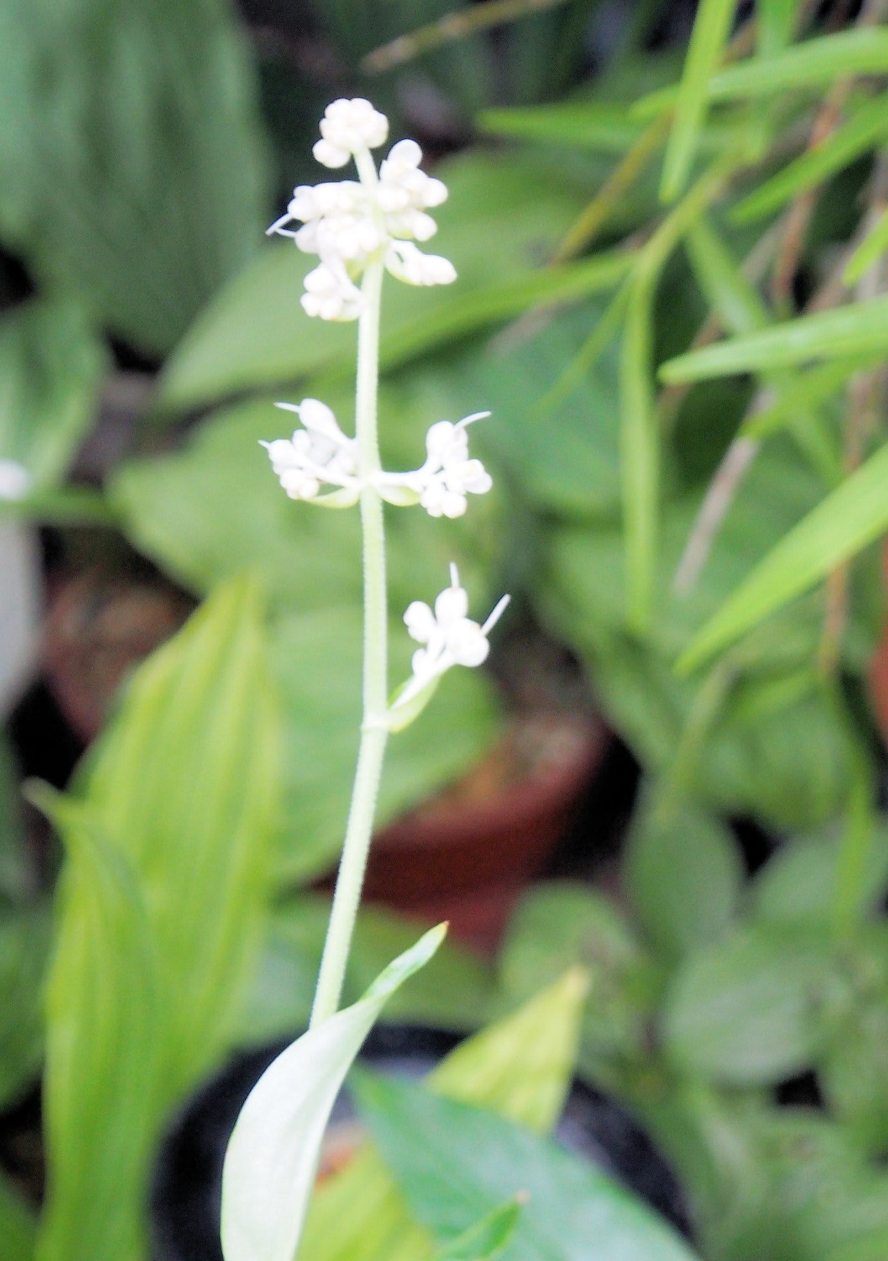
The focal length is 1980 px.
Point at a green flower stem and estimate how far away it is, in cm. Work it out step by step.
Position in the image: (373, 668)
Edge pixels: (329, 1015), (379, 265)
Span in the image = sqrt((379 - 329)**2 + (1015 - 265)**2) = 752 px
Real span ~ 10.8 cm
Depth = focal length * real span / span in the image = 1980 * 10.8 / 752 = 28.4 cm
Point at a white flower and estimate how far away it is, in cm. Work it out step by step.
Position in the image: (364, 213)
Edge pixels: (357, 316), (369, 105)
Span in the image = sqrt((369 - 357)**2 + (316 - 105)**2) = 211 px
Real span ~ 3.0 cm
Depth = focal length * real span / span in the image = 1980 * 3.0 / 211 = 28.2 cm
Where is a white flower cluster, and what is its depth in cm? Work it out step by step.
Position in the image: (340, 477)
Edge pixels: (262, 444), (491, 482)
Span in the image = sqrt((491 - 262)**2 + (482 - 444)**2) = 232 px
Real span ~ 3.3 cm
Depth = focal length * real span / span in the image = 1980 * 3.3 / 232 = 28.2 cm
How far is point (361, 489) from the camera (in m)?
0.285
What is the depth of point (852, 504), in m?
0.382
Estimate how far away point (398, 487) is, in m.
0.287
